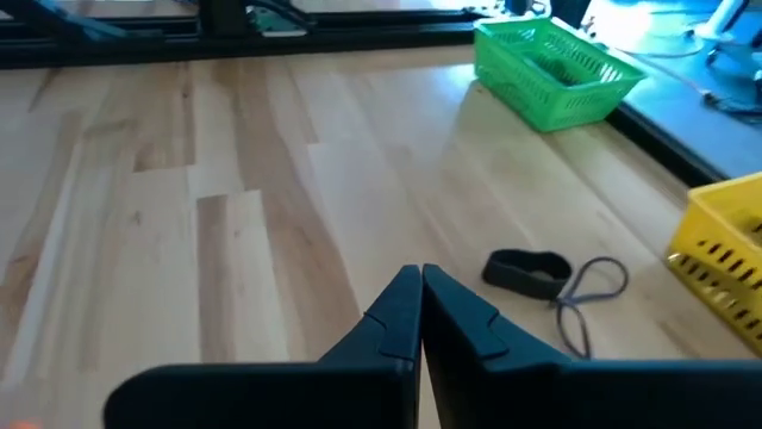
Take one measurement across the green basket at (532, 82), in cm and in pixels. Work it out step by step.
Real size ≈ 16.3 cm
Edge pixels: (475, 31), (609, 112)
Size in pixels = √((609 − 475)² + (112 − 31)²) = 157 px
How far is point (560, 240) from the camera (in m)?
0.286
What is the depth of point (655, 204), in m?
0.325
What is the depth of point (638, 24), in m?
3.236
